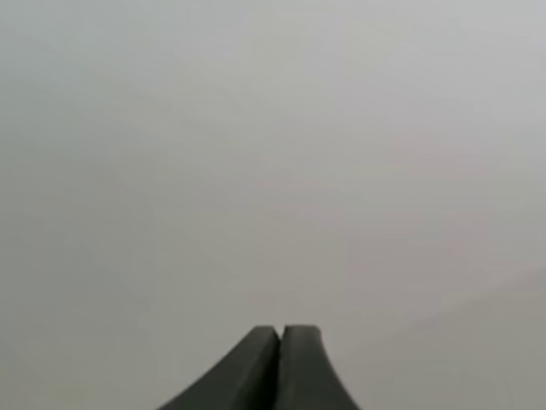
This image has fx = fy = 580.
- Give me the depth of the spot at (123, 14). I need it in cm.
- 41.9 cm
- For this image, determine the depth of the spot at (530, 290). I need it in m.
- 0.464 m
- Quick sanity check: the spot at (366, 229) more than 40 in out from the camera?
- no
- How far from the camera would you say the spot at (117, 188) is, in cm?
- 45.2 cm
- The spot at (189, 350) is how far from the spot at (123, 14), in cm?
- 26.3 cm
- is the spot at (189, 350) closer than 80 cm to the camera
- yes
